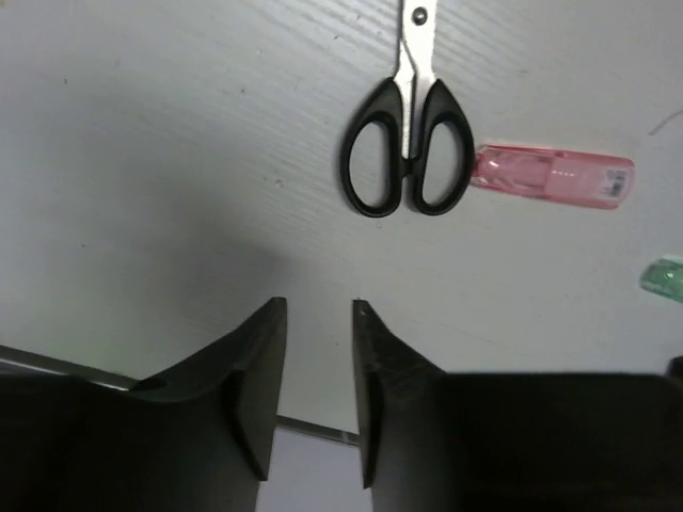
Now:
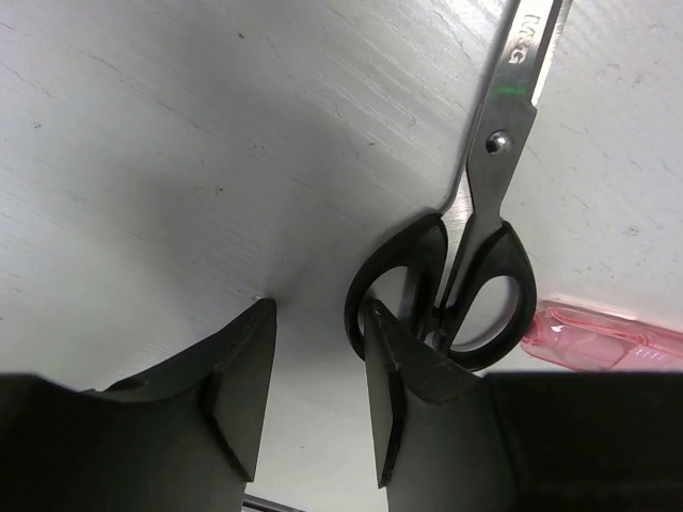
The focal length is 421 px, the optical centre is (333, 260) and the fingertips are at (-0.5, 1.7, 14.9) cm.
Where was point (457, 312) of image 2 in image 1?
[420, 157]
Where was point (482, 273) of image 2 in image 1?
[430, 121]
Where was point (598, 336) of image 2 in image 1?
[525, 156]
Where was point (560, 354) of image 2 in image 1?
[503, 180]
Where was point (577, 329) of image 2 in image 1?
[510, 154]
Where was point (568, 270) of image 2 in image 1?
[492, 114]
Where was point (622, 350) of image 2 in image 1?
[547, 165]
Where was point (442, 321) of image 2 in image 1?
[411, 166]
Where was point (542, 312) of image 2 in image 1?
[481, 151]
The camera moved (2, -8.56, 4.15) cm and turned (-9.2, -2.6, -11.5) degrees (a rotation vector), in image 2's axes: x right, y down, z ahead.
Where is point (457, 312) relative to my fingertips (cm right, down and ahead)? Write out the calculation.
Same point in image 1: (420, 157)
Lens distortion: small
Corrected for the turn = (420, 157) rotated by (9.2, 2.6, 11.5) degrees = (472, 104)
Disparity in y = 104 − 312 = -208 px
Pixels from centre = 104 − 260 = -156 px
Depth = (focal length × move down − pixels from centre × move ahead) / disparity = (421 × (-8.56) − (-156) × 4.15) / (-208) = (-3603.76 − (-647.4)) / (-208) = -2956.36 / (-208) = 14.2 cm
Right of the camera = (x − centre x) × depth / focal length = (457 − 333) × 14.2 / 421 = 4.2 cm
Down from the camera = (y − centre y) × depth / focal length = (312 − 260) × 14.2 / 421 = 1.8 cm
From the fingertips = (right, down, depth) − fingertips = (4.2, 1.8, 14.2) − (-0.5, 1.7, 14.9) = (4.7, 0.1, -0.7) cm
Would closing now pinch that exact spot? maybe
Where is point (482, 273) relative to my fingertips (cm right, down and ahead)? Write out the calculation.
Same point in image 1: (430, 121)
Lens distortion: small
Corrected for the turn = (430, 121) rotated by (9.2, 2.6, 11.5) degrees = (493, 66)
Disparity in y = 66 − 273 = -207 px
Pixels from centre = 66 − 260 = -194 px
Depth = (focal length × move down − pixels from centre × move ahead) / disparity = (421 × (-8.56) − (-194) × 4.15) / (-207) = (-3603.76 − (-805.1)) / (-207) = -2798.66 / (-207) = 13.5 cm
Right of the camera = (x − centre x) × depth / focal length = (482 − 333) × 13.5 / 421 = 4.8 cm
Down from the camera = (y − centre y) × depth / focal length = (273 − 260) × 13.5 / 421 = 0.4 cm
From the fingertips = (right, down, depth) − fingertips = (4.8, 0.4, 13.5) − (-0.5, 1.7, 14.9) = (5.3, -1.3, -1.4) cm
Would closing now pinch that exact spot? no
